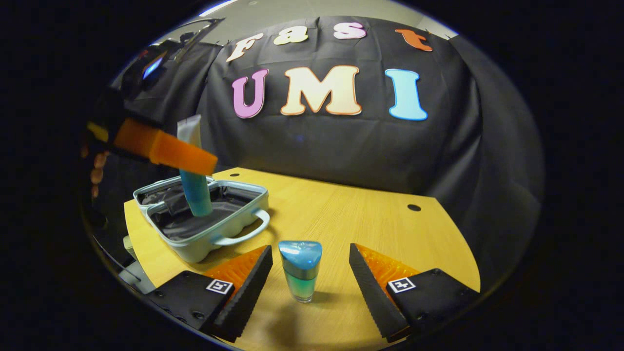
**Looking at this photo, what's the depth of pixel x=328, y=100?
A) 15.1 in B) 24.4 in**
B

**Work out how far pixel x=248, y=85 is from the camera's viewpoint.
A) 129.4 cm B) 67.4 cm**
B

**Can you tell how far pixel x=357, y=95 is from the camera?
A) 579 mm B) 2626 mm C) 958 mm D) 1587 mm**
A

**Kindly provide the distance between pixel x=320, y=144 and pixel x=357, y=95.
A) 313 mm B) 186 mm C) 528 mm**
A

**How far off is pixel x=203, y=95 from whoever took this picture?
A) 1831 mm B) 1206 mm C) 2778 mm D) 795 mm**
D

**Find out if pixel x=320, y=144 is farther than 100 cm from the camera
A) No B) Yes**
A

